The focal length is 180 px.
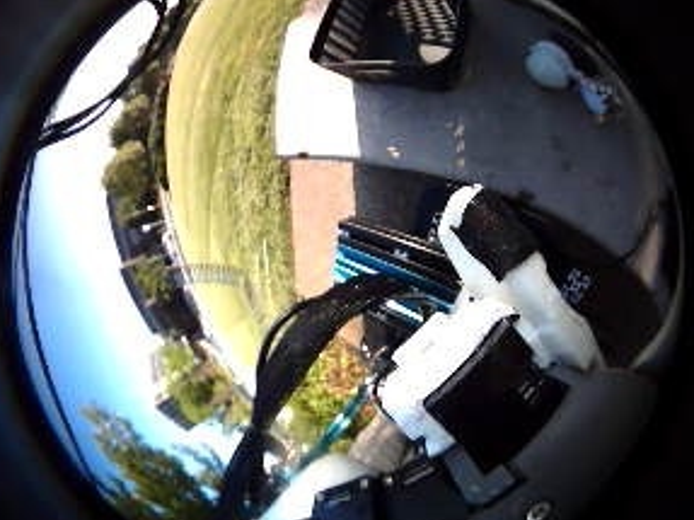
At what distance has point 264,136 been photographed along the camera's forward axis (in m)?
1.348

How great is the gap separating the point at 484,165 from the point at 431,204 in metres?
0.262

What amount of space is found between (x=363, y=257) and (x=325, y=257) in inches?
46.63

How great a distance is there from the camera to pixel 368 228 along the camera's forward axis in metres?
0.308

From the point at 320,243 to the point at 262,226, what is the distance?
2.760ft

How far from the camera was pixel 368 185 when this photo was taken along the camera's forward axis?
3.418 ft

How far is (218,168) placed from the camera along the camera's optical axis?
2.116m

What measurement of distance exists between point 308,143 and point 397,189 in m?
0.590

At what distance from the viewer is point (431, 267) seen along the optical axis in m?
0.262

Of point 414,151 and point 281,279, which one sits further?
point 281,279

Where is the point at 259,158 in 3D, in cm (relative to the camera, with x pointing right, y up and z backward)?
(-81.0, 95.3, -149.2)

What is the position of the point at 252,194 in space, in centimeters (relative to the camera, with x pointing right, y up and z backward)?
(-100.1, 69.9, -177.1)

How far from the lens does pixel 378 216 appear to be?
1.087 metres

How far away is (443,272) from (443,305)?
0.056m

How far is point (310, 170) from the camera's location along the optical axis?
1250 mm

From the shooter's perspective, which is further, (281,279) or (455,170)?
(281,279)

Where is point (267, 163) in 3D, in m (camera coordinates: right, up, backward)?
(-0.710, 0.867, -1.455)

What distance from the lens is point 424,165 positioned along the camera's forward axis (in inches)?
14.52

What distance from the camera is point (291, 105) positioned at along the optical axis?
0.484 metres

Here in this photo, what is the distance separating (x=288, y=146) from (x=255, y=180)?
4.497ft

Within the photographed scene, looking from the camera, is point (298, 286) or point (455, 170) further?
point (298, 286)

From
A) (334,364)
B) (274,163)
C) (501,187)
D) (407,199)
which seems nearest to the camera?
(501,187)

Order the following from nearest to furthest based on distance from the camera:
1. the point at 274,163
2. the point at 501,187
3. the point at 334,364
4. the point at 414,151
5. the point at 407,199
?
the point at 501,187, the point at 414,151, the point at 407,199, the point at 274,163, the point at 334,364
